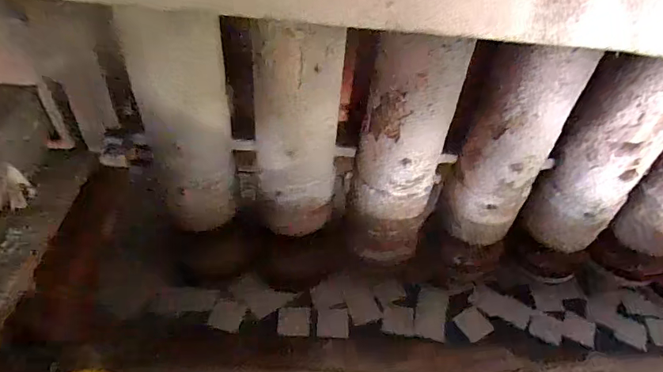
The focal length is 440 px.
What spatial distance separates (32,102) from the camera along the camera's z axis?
1.585 ft

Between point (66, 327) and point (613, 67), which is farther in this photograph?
point (66, 327)

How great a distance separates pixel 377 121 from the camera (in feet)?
1.620

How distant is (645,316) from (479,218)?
34.8cm

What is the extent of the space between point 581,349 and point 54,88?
781mm

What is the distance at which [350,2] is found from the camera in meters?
0.355

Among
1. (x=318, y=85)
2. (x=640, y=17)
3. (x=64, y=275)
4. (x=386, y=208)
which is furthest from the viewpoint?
(x=64, y=275)

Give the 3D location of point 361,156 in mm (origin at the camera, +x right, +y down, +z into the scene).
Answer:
(37, -36, 544)

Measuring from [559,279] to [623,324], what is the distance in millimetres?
113

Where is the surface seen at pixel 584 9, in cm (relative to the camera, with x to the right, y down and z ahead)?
(19.7, -13.7, 34.5)

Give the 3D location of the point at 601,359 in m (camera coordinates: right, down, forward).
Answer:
(0.403, 0.259, 0.662)

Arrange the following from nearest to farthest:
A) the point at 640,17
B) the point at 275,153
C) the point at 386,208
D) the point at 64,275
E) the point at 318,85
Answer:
the point at 640,17, the point at 318,85, the point at 275,153, the point at 386,208, the point at 64,275

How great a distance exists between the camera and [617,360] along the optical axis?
661 millimetres

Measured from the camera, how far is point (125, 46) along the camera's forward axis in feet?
1.366

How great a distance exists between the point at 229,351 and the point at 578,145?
53.0cm

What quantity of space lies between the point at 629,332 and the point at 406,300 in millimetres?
338

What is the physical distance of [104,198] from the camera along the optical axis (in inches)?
26.54

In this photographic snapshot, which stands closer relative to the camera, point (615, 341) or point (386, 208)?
point (386, 208)

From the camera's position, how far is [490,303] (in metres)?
0.683

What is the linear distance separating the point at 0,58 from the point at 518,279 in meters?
0.727

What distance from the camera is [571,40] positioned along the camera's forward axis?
1.196ft

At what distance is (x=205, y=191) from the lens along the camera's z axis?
0.542 metres

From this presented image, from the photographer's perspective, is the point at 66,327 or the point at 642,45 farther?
the point at 66,327
